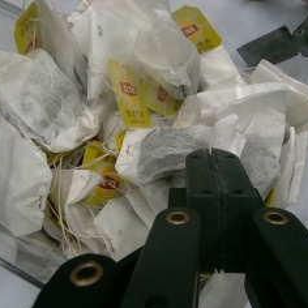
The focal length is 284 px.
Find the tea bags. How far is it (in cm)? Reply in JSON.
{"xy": [68, 111], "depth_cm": 12.9}
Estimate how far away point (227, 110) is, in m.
0.127
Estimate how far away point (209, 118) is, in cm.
12.3
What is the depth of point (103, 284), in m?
0.053
